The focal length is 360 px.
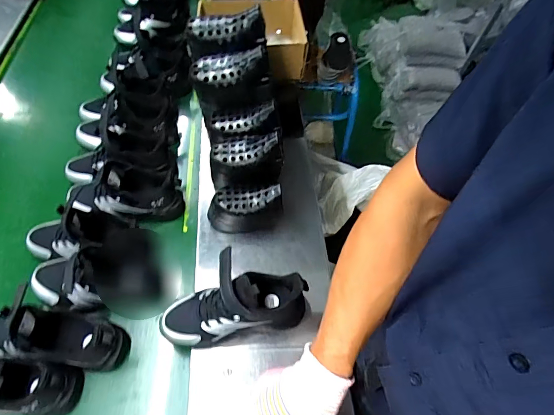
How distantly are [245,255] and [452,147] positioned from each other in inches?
16.13

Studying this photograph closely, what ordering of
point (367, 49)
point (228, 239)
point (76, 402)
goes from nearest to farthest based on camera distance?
point (76, 402) < point (228, 239) < point (367, 49)

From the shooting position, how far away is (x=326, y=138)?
5.012ft

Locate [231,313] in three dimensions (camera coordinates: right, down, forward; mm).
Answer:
(-65, 150, 499)

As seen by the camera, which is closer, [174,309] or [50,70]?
[174,309]

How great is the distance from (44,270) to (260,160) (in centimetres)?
41.1

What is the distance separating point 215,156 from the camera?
0.610m

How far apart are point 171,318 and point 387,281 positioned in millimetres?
323

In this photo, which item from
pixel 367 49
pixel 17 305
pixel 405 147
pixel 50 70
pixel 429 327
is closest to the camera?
pixel 429 327

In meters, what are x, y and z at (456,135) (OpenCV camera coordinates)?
(0.139, -0.057, 0.294)

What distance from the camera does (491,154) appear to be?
0.813 ft

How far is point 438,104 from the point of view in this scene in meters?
1.721

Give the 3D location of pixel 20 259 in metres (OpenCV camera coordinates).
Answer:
(-0.477, 0.096, 0.619)

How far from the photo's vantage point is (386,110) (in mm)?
1912

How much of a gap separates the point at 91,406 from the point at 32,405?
0.264ft

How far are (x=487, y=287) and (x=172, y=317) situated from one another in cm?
41.6

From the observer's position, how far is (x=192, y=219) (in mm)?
696

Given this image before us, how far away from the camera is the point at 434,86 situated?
177.4 centimetres

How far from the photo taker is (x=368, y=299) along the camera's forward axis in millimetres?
374

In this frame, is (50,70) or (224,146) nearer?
(224,146)

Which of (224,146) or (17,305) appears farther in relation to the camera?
(224,146)

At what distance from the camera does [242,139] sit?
0.624 m

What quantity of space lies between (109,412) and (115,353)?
0.266 feet
